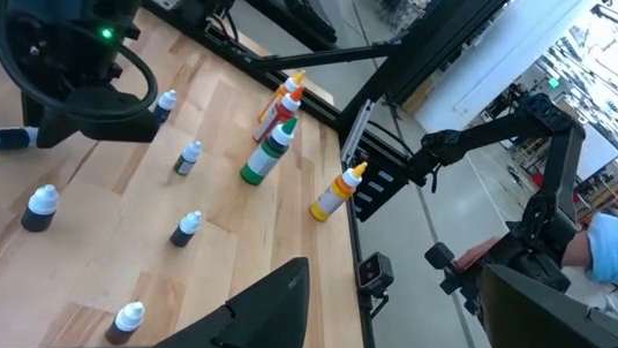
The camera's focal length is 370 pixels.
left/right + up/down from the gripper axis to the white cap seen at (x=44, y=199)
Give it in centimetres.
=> Left 26.1 cm and down 3.5 cm.
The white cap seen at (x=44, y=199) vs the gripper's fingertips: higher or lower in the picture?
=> Higher.
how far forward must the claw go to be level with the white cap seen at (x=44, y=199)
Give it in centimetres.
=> 17.7 cm.
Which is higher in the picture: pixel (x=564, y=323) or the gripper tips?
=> The gripper tips.
